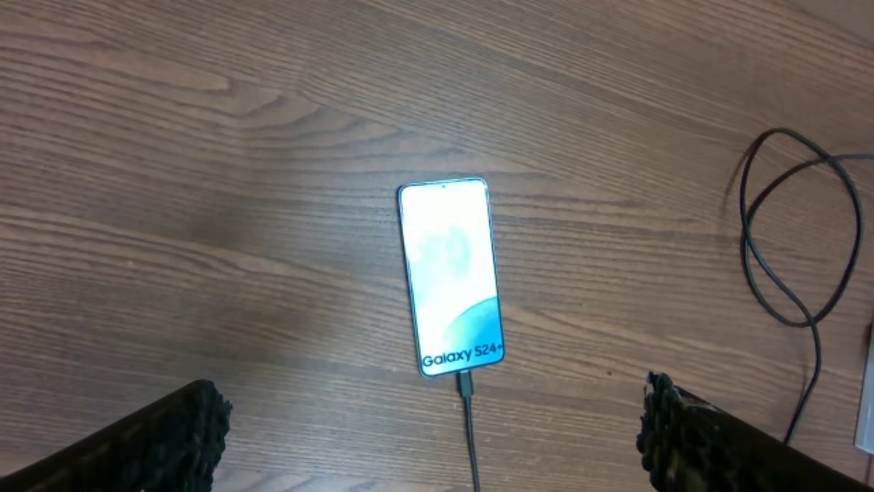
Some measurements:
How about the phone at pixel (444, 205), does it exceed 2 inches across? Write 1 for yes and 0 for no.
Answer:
1
